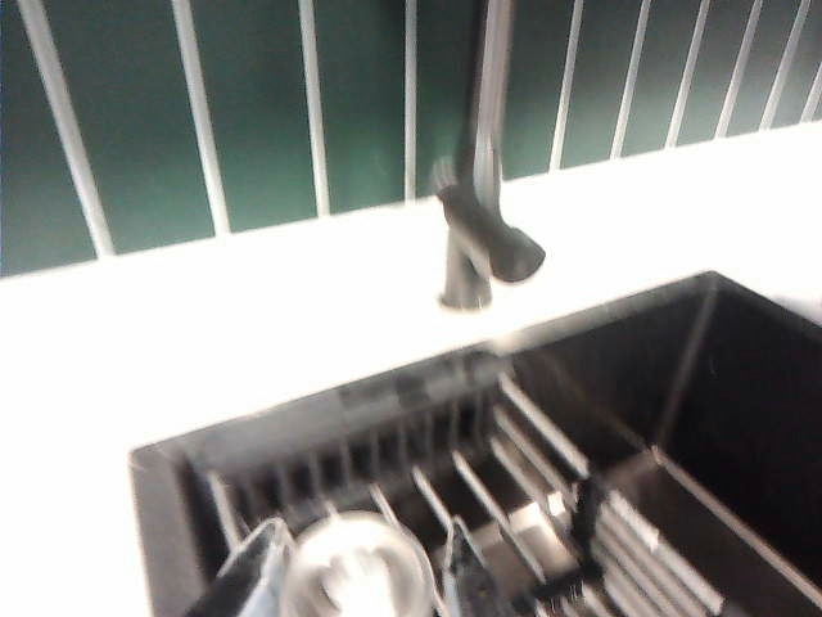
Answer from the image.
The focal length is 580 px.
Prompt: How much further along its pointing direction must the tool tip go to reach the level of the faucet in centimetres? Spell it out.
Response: twenty-eight centimetres

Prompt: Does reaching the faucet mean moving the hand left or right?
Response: right

